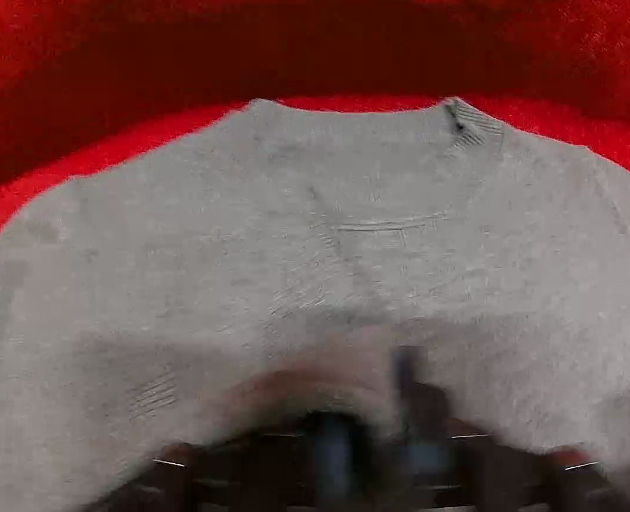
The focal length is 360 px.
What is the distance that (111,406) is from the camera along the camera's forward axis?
98mm

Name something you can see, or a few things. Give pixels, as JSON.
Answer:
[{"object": "small grey knitted sweater", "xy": [343, 245]}]

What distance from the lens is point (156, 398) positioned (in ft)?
0.327

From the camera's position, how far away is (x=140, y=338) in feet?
0.363

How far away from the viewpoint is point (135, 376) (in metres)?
0.103

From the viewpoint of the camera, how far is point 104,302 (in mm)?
117

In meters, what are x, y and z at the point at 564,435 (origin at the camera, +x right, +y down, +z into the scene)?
(0.089, 0.068, 0.097)

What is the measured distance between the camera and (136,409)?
98mm

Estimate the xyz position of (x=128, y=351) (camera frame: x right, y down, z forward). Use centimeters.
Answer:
(-6.4, 3.2, 10.8)

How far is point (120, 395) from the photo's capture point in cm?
10.0

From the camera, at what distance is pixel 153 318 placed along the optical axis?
4.53 inches
